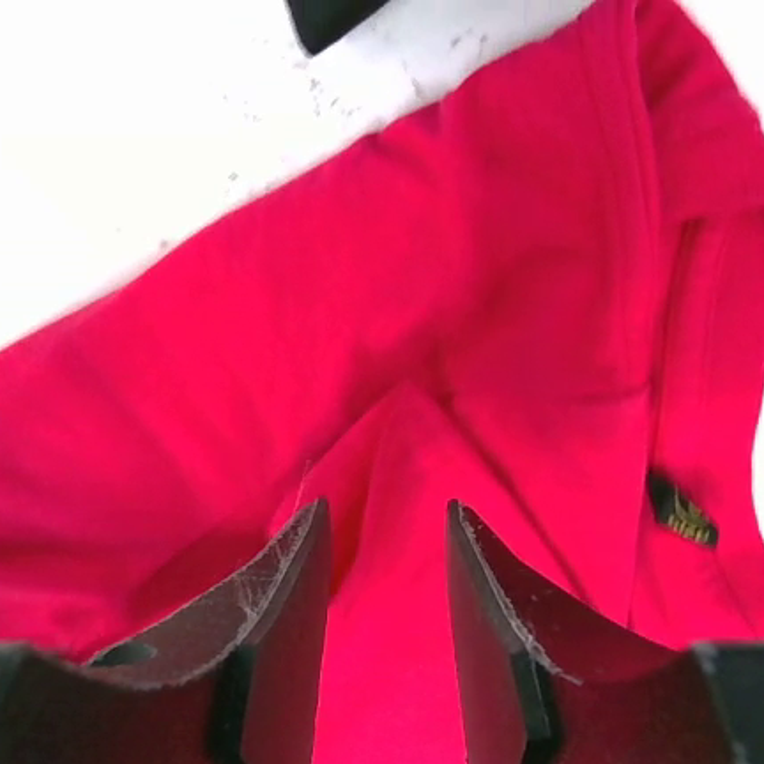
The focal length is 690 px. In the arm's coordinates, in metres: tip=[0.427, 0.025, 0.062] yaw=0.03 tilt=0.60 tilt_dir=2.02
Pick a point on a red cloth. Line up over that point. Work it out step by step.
Red cloth: at (506, 308)
Spot straight below the gripper: (426, 459)
Offset right in the picture ≈ 0.019 m
Offset up in the picture ≈ 0.040 m
Picture right, in the arm's axes = (cos(yaw), sin(yaw)) = (cos(0.03), sin(0.03)) = (1.000, 0.030)
Picture up, in the arm's axes = (-sin(yaw), cos(yaw)) = (-0.030, 1.000)
Move = offset right * picture right + offset up * picture up = 0.019 * (1.000, 0.030) + 0.040 * (-0.030, 1.000) = (0.018, 0.041) m
New position = tip + move = (0.427, 0.025) + (0.018, 0.041) = (0.445, 0.066) m
Distance to move = sqrt(0.018^2 + 0.041^2) = 0.045 m
Lined up before the move (within 0.02 m)? 0.045 >= 0.02, so no
